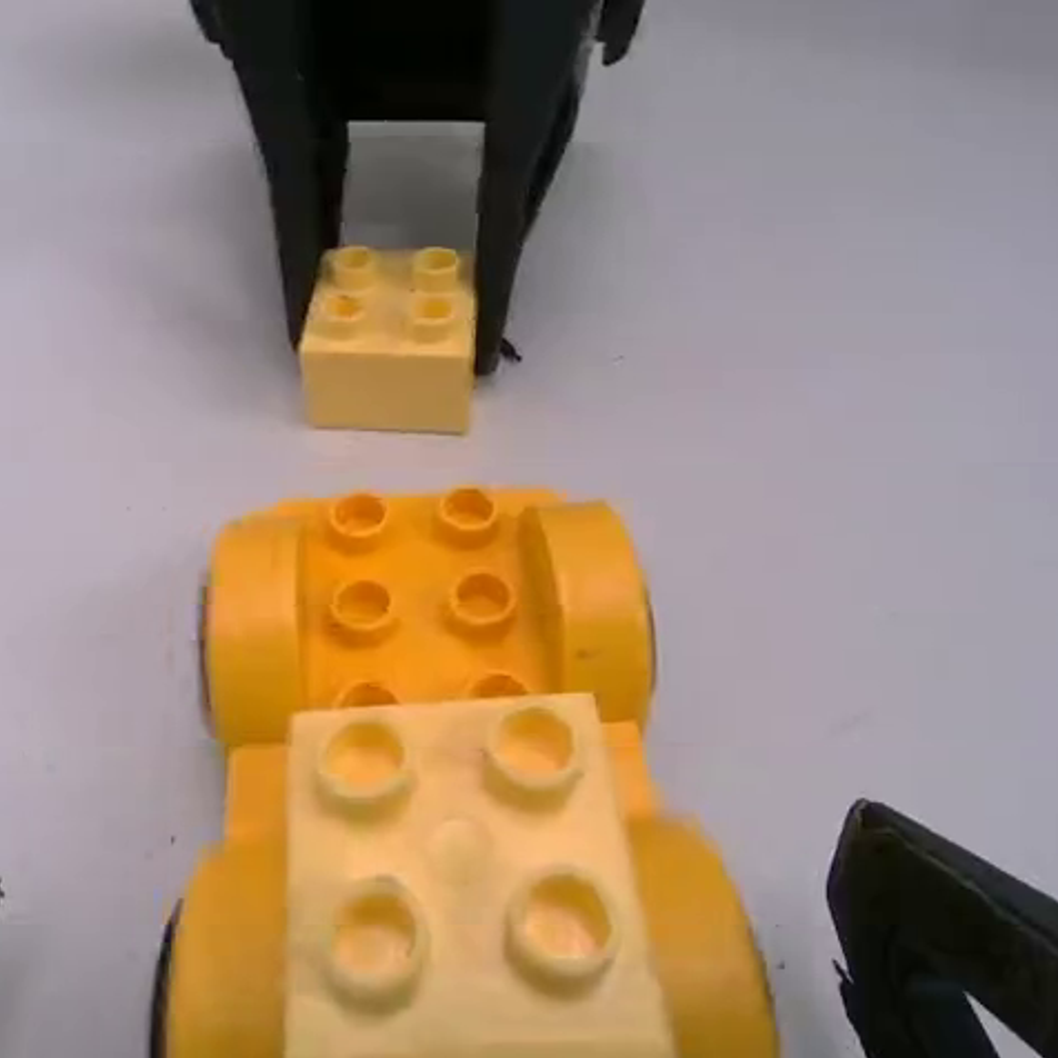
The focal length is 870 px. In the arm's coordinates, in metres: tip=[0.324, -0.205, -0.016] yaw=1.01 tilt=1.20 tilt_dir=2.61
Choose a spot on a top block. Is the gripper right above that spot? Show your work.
Top block: at (456, 845)
Going straight down, the gripper lands at: (408, 856)
Error right in the picture ≈ 0.006 m
Error up in the picture ≈ -0.003 m
Picture right, in the arm's axes = (cos(yaw), sin(yaw)) = (cos(1.01), sin(1.01)) = (0.532, 0.847)
Picture up, in the arm's axes = (-sin(yaw), cos(yaw)) = (-0.847, 0.532)
Move = error right × picture right + error up × picture up = 0.006 × (0.532, 0.847) + (-0.003) × (-0.847, 0.532) = (0.006, 0.003) m
Target = tip + move = (0.324, -0.205) + (0.006, 0.003) = (0.330, -0.202) m
Length of the move = √(0.006² + 0.003²) = 0.007 m
Lined up (within 0.02 m)? 0.007 < 0.02, so yes
